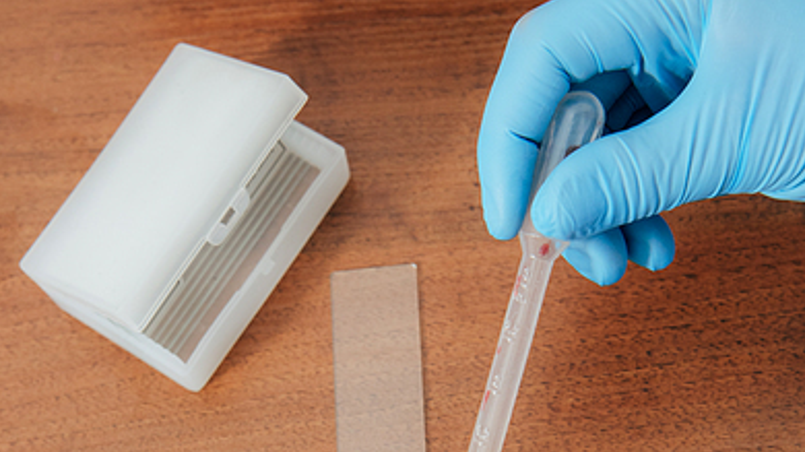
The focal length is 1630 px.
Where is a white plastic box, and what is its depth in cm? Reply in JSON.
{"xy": [190, 213], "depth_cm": 40.8}
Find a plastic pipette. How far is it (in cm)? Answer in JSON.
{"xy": [502, 376], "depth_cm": 39.8}
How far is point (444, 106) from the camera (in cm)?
43.8
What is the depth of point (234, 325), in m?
0.427
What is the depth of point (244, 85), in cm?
41.4
